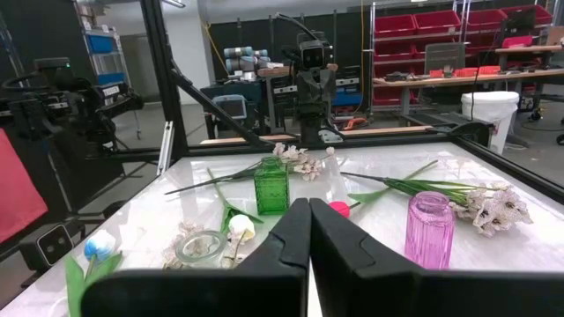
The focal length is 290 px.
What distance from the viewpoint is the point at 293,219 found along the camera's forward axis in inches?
3.32

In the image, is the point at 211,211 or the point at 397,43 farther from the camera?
the point at 397,43

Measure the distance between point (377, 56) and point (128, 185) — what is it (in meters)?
3.618

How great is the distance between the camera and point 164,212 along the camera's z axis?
0.491 m

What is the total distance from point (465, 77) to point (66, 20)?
371.0 centimetres

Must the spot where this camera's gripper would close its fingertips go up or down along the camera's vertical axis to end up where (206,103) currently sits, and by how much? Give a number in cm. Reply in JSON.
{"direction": "up", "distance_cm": 16.3}

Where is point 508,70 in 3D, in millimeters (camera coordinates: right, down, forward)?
(2360, -933, 2950)

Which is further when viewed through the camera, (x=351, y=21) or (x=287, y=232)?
(x=351, y=21)

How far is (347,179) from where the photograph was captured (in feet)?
1.844

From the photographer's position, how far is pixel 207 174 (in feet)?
2.117

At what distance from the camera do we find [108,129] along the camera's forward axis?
80.7 cm

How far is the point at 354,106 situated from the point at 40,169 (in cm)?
355.3

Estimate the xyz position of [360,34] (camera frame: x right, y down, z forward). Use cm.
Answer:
(115.4, -186.9, 423.1)

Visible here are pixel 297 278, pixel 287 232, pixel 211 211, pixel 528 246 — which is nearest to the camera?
pixel 297 278

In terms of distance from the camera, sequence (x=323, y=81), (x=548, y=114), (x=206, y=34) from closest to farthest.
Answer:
1. (x=323, y=81)
2. (x=548, y=114)
3. (x=206, y=34)

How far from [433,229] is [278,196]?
22.5 centimetres

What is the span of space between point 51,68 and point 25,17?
2.054 metres

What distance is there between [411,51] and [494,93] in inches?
62.95

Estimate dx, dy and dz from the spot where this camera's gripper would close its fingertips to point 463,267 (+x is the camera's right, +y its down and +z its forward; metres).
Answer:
(0.192, 0.103, 0.208)

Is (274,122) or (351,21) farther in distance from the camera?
(351,21)

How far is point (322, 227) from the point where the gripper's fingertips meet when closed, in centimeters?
2.8

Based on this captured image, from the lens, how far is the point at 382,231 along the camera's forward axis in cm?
39.4

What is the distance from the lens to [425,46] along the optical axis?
3880mm

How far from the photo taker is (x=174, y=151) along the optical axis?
0.757 metres

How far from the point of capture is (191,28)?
4995 millimetres

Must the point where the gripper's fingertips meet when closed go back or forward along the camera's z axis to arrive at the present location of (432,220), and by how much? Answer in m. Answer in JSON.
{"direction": "forward", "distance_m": 0.183}

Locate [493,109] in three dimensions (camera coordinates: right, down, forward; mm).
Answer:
(1839, -439, 2464)
